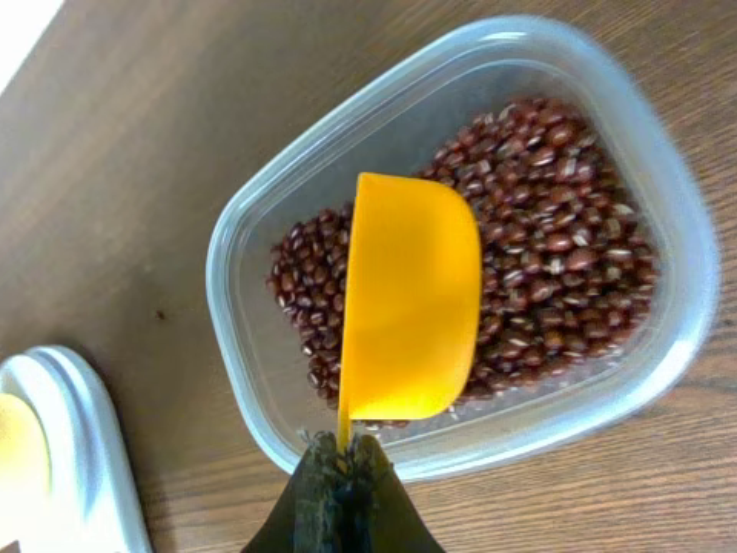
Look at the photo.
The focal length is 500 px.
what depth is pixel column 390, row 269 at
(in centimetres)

Roughly 9.8 cm

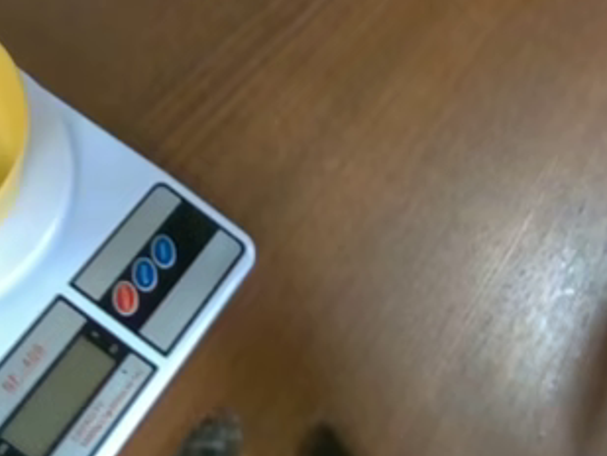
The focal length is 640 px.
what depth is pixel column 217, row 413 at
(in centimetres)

Roughly 29.7 cm

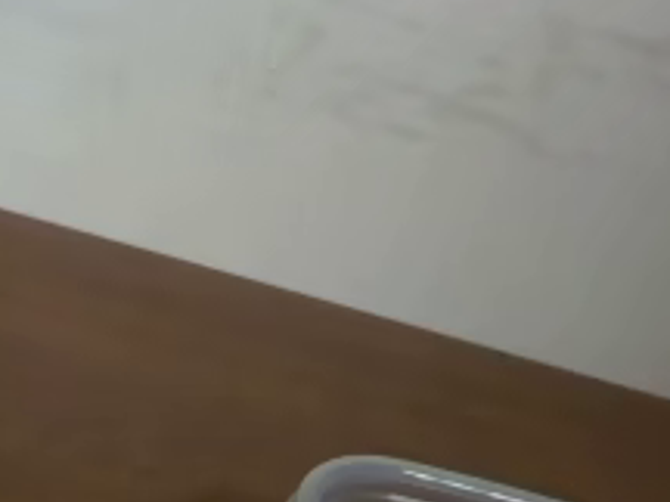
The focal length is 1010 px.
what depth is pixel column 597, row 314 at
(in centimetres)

Roughly 66.0 cm

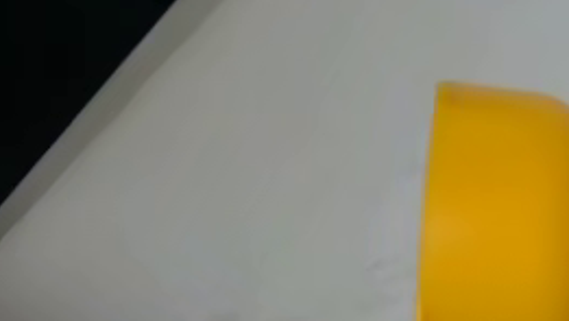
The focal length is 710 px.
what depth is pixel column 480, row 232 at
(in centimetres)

Roughly 8.9 cm

